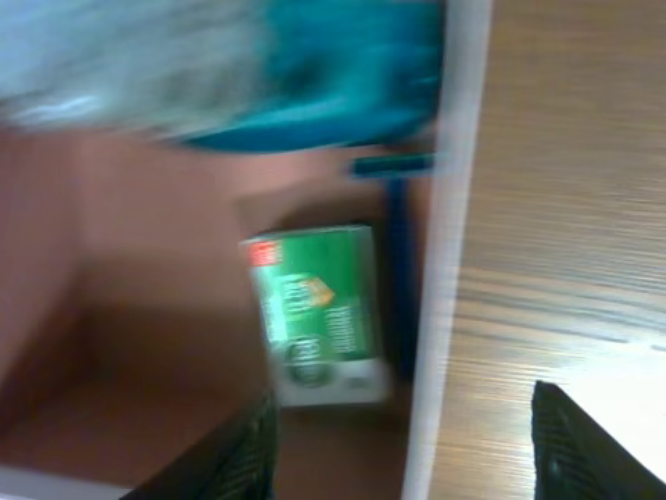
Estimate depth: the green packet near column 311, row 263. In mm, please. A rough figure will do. 204 mm
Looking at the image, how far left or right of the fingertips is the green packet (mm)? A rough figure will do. left by 36 mm
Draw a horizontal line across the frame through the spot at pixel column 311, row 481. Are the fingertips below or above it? above
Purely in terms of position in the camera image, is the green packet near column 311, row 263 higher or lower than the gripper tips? higher
